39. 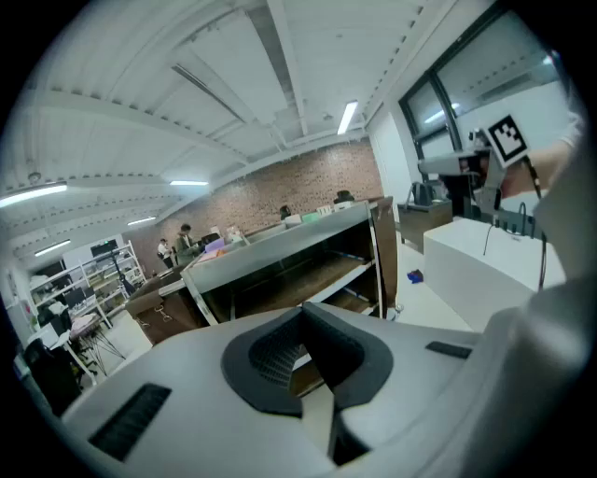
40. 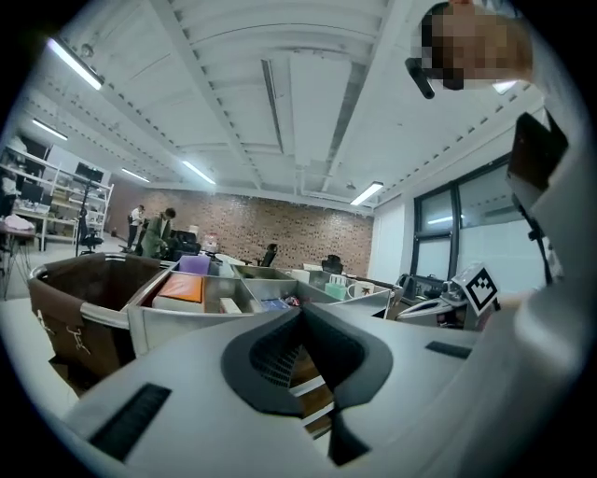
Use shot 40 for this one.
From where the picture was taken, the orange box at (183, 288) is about 0.7 ft away.
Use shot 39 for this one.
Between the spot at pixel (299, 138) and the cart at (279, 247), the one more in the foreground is the cart at (279, 247).
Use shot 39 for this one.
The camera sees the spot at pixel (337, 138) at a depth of 10.7 ft.
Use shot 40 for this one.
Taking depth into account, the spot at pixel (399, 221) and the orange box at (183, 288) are 11.8 ft apart.
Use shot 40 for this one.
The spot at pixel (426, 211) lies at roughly 7.9 ft from the camera.
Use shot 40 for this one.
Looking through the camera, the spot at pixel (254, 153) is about 8.2 ft away.
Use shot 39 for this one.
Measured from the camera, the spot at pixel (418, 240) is 5.9 ft away.
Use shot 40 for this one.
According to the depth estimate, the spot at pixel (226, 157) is 8.7 ft from the camera.
